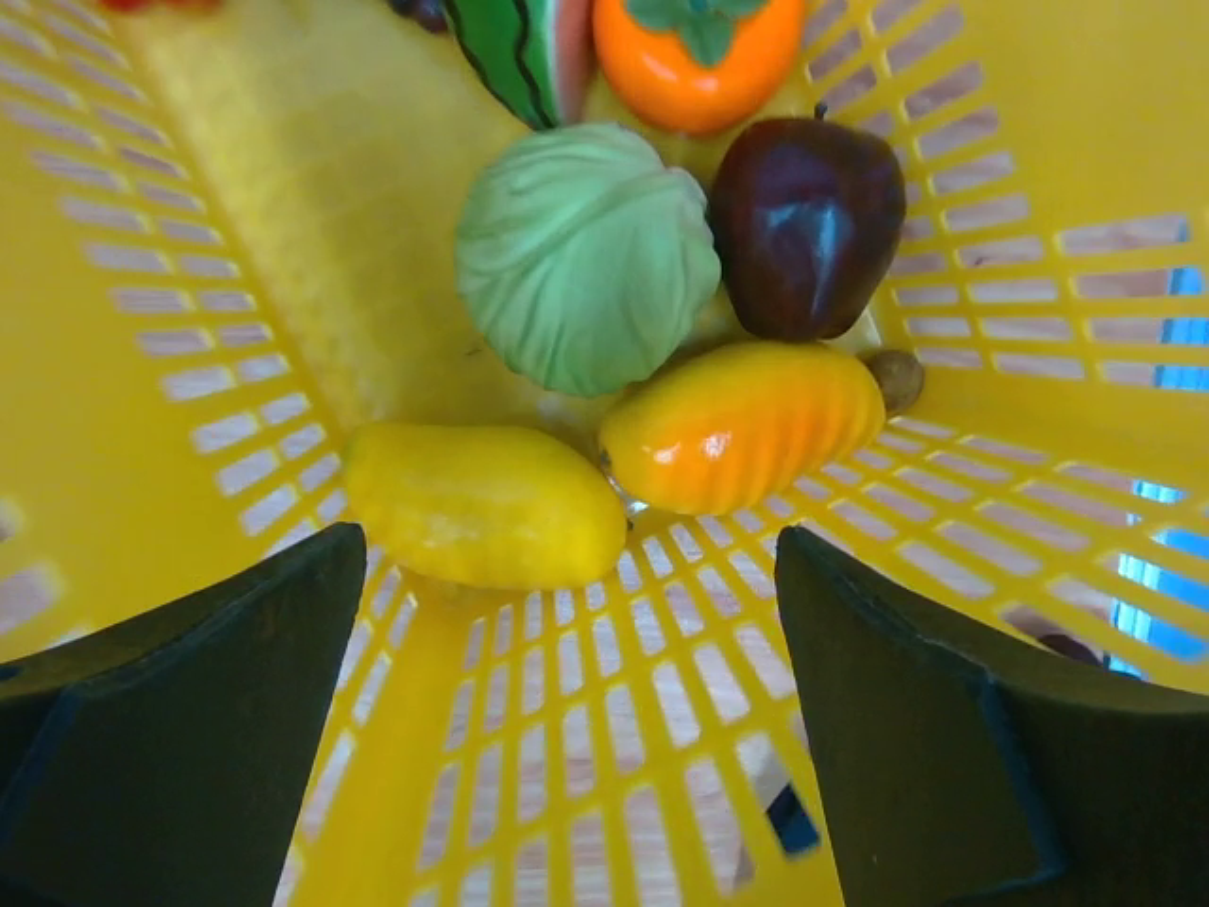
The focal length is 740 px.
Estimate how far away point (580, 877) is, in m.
0.18
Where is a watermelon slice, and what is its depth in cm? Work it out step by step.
Position in the image: (526, 48)
Opposite edges: (471, 65), (592, 65)
Span in the image = 592 - 471 = 121 px
Real span ~ 4.8 cm
Depth = focal length * real span / span in the image = 740 * 4.8 / 121 = 29.4 cm
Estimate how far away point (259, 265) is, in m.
0.32
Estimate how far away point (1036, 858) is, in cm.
6.5
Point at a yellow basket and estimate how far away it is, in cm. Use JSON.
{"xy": [233, 188], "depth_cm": 31.1}
